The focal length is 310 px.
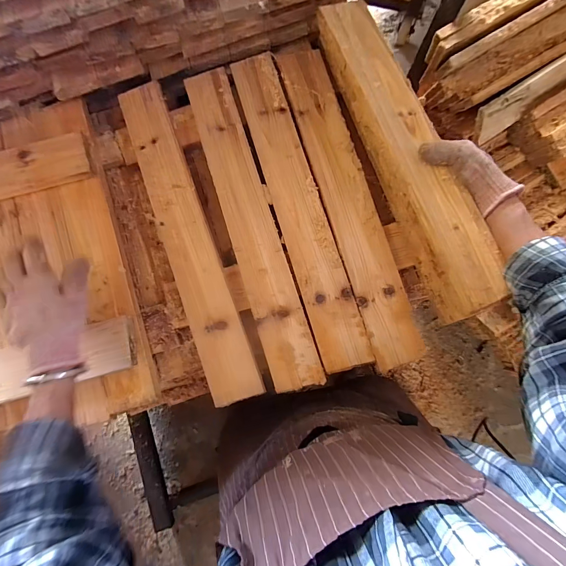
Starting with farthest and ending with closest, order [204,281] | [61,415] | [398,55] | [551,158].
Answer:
[398,55] > [551,158] > [204,281] > [61,415]

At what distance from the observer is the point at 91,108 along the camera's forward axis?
0.568 m

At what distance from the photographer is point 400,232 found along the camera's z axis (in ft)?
1.555

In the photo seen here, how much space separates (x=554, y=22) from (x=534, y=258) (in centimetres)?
72.4

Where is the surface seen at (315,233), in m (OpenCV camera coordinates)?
(0.050, -0.075, 0.464)

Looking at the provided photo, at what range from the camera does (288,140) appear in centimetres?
49.4

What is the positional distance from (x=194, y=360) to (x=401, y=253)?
14.27 inches

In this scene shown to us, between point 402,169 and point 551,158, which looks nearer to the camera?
point 402,169

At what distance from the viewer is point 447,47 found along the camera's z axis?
622mm

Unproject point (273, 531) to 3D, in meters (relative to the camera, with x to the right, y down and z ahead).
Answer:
(-0.007, 0.195, 0.241)

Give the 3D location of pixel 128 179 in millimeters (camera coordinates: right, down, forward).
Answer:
(-269, -180, 534)

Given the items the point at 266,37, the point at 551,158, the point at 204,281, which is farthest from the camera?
the point at 551,158

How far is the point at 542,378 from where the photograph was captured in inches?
11.34

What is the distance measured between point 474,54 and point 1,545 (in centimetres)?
100.6

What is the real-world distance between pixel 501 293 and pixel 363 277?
0.169m

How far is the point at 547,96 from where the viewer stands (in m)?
0.680

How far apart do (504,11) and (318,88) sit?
47.2 cm

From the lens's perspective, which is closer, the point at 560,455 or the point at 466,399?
the point at 560,455

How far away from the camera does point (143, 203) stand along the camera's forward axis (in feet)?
1.731

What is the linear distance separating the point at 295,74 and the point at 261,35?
0.329 feet

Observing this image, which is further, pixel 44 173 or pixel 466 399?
pixel 466 399

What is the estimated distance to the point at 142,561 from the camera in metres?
1.105

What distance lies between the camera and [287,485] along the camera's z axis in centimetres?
28.1
